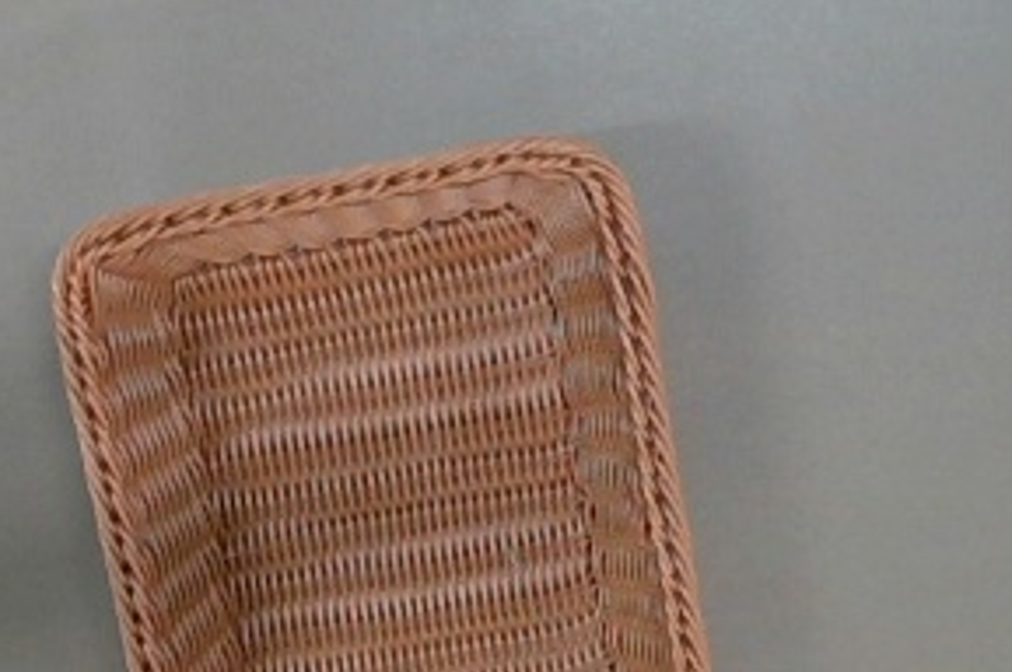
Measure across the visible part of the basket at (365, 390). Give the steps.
True size ≈ 24.3 cm
Edges: (119, 607), (681, 506)
Size in pixels = √((681 - 119)² + (607 - 506)²) = 571 px
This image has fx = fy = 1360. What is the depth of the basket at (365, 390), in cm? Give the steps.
Depth = focal length × true size / size in pixels = 1360 × 24.3 / 571 = 57.9 cm
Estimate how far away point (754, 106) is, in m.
0.601
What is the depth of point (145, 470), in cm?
59.2
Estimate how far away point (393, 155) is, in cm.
60.9
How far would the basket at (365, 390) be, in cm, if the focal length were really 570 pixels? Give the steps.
Depth = focal length × true size / size in pixels = 570 × 24.3 / 571 = 24.3 cm
